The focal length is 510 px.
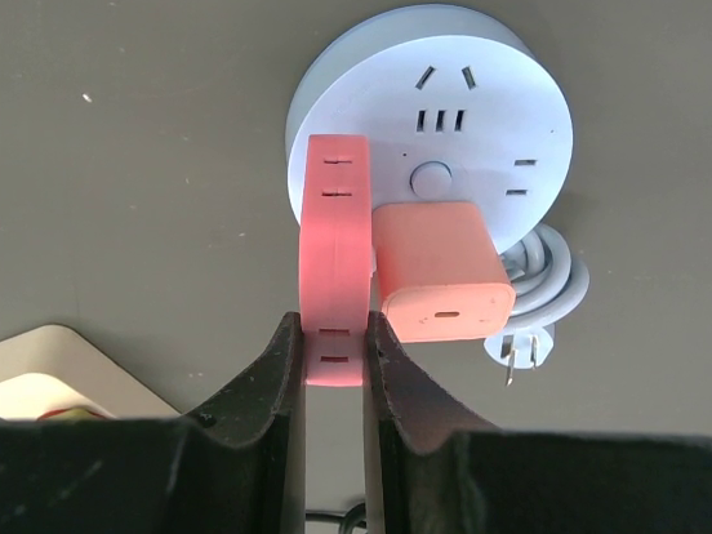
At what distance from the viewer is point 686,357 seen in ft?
1.125

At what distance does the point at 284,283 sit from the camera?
0.803 feet

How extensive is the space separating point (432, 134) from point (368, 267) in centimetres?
6.6

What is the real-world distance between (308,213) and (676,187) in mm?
196

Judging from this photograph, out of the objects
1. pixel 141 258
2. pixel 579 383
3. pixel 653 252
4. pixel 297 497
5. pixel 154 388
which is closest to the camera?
pixel 297 497

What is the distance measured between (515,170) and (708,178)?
11.9 centimetres

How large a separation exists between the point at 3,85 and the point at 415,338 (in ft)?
0.525

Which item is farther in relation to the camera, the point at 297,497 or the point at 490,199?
the point at 490,199

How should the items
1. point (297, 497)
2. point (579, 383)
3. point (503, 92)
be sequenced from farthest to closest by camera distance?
point (579, 383), point (503, 92), point (297, 497)

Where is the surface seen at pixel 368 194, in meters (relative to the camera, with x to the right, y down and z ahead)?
(0.003, -0.018, 0.123)

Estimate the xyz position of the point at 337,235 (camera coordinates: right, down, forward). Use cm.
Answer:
(-0.4, -0.7, 11.5)

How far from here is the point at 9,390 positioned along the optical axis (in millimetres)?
233

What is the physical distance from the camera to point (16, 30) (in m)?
0.152

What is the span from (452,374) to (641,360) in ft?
0.430

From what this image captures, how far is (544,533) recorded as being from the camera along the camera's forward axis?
30mm

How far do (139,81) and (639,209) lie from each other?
0.725 feet

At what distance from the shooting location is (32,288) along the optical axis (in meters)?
0.228

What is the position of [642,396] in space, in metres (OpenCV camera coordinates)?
(0.213, 0.096, 0.376)

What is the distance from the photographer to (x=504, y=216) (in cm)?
18.9

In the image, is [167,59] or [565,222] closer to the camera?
[167,59]

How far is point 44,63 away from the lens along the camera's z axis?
16.0 cm

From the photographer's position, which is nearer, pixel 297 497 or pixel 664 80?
pixel 297 497

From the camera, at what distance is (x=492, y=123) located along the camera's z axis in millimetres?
161
